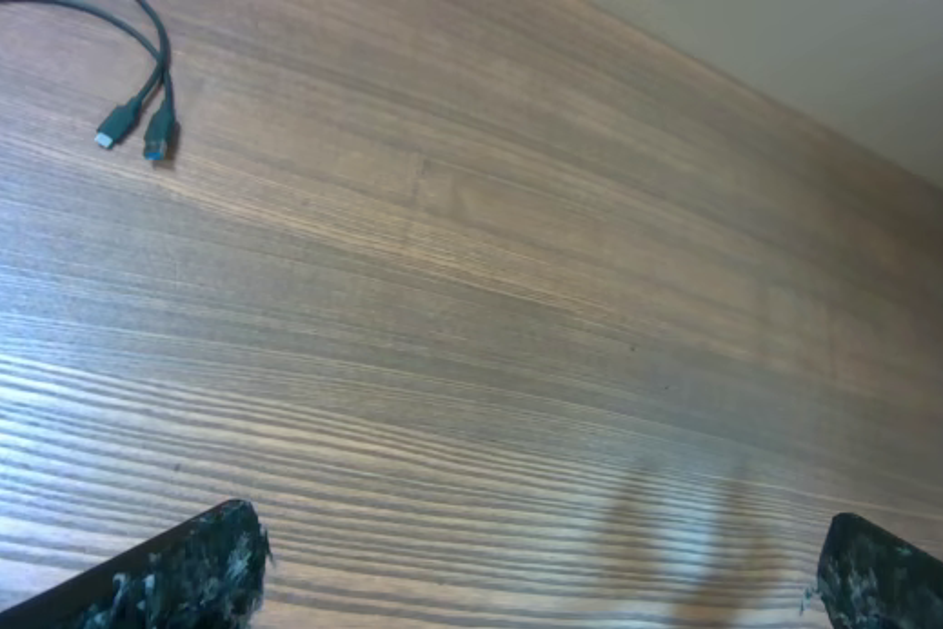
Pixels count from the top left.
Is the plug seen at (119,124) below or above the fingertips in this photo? Above
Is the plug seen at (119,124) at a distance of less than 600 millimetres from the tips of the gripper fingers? Yes
